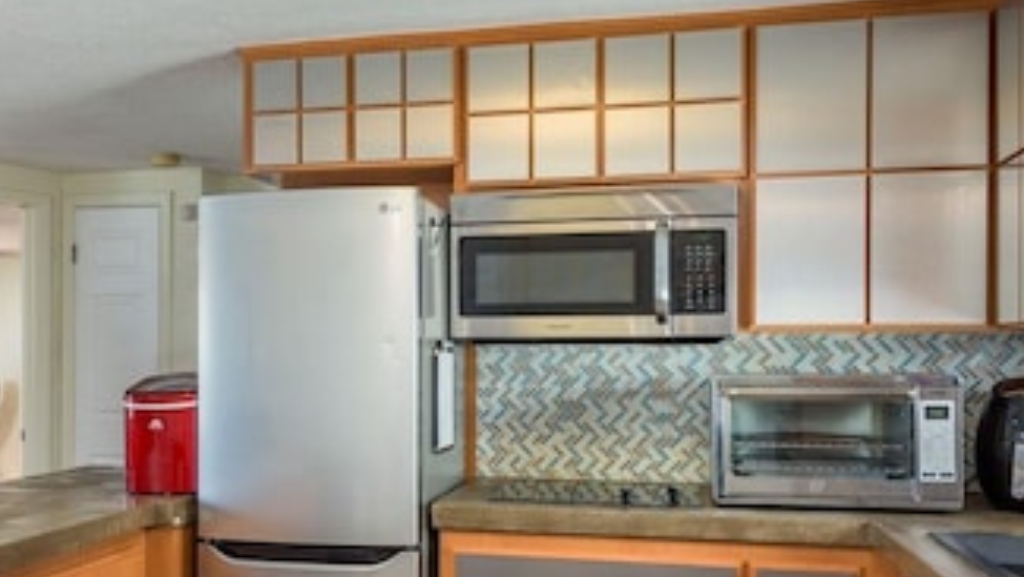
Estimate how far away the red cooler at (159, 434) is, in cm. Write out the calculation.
Opposite edges: (160, 374), (159, 496)
True size ≈ 33.7 cm
Apparent size = √((160 - 159)² + (496 - 374)²) = 122 px
Focal length ≈ 970 px
Depth = focal length · true size / apparent size = 970 · 33.7 / 122 = 267.9 cm
